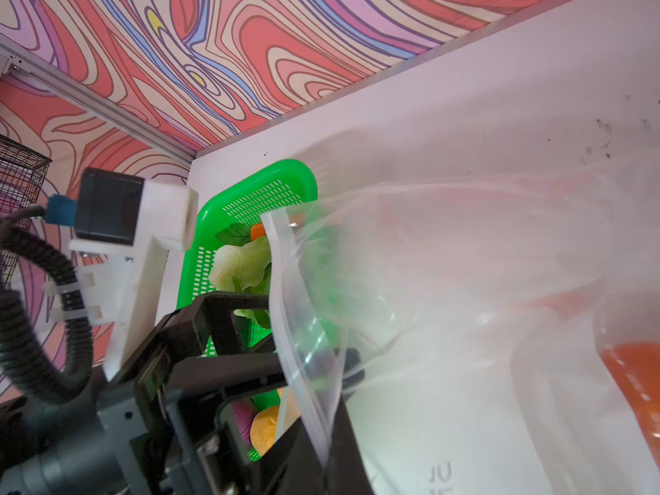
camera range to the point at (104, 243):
12 cm
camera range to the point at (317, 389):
9 cm
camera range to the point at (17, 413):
12 cm
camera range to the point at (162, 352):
14 cm
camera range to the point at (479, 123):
34 cm
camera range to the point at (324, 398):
8 cm
